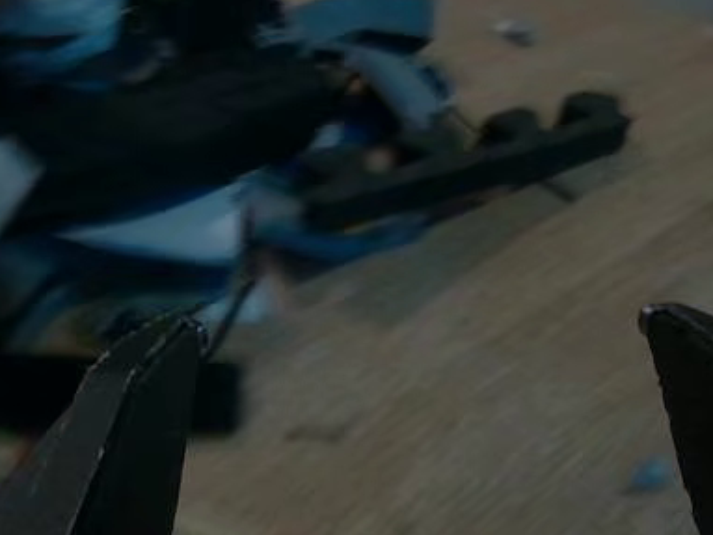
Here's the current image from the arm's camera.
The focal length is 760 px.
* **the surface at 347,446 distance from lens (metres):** 0.259
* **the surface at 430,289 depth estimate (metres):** 0.316
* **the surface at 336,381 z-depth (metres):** 0.280
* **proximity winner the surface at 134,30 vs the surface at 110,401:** surface at 110,401
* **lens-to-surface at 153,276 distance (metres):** 0.309
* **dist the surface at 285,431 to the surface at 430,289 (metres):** 0.088
